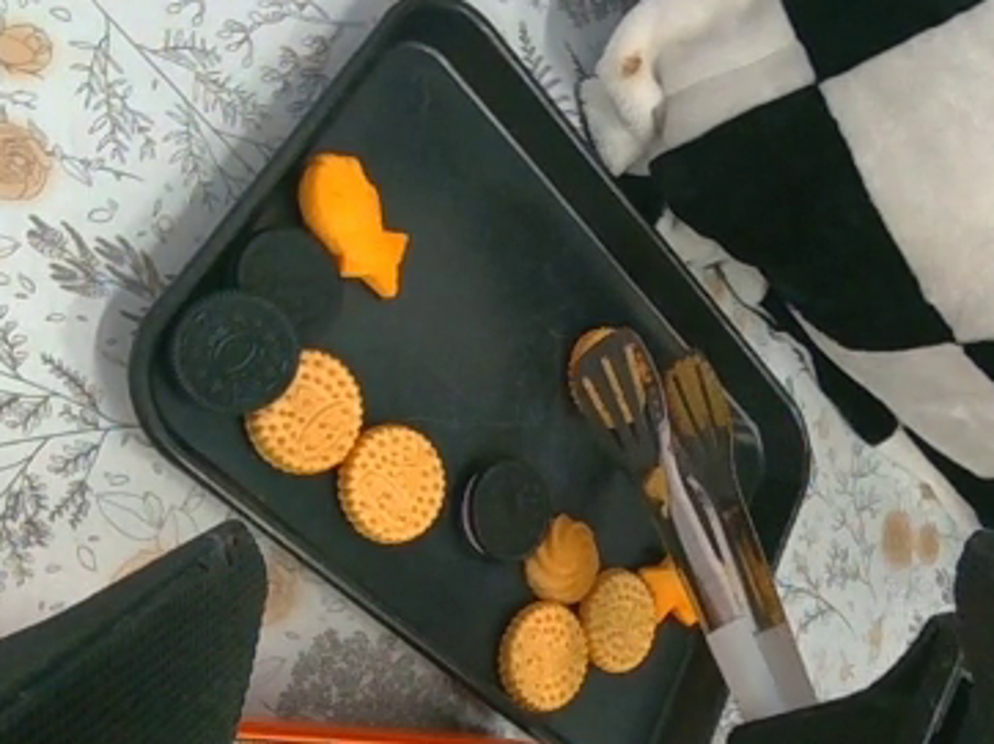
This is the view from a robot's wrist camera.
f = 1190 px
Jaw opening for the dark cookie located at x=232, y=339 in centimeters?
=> 4.4
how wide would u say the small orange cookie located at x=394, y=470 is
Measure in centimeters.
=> 4.4
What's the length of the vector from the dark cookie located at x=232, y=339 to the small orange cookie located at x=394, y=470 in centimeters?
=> 8.9
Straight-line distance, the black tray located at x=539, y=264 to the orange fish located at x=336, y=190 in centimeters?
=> 12.2
